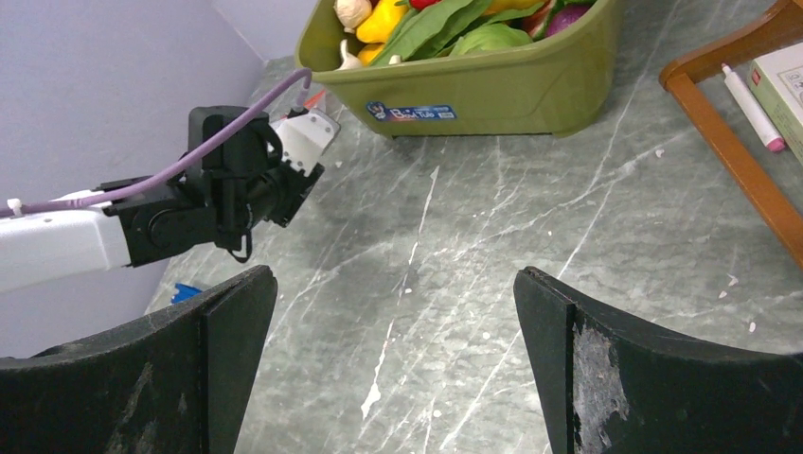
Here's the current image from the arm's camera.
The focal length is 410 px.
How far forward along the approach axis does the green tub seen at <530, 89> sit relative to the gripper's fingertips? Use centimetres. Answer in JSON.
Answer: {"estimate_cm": 28.6}
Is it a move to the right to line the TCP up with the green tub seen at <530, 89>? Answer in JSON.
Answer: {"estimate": true}
